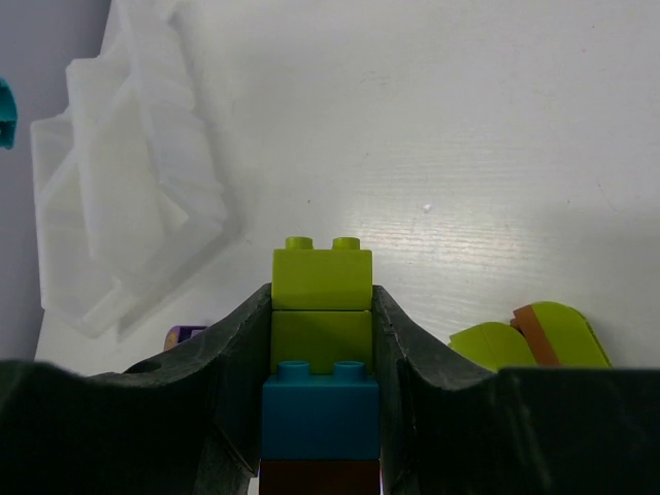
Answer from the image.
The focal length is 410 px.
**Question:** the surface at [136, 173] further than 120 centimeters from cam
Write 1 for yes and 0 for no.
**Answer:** 0

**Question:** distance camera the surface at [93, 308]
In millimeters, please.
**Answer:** 442

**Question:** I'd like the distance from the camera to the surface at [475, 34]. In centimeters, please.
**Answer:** 28.4

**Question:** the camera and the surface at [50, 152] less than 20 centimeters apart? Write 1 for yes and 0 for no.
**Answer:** 0

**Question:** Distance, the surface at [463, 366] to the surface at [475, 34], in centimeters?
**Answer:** 27.8

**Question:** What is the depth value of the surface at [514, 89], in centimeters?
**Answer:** 26.3

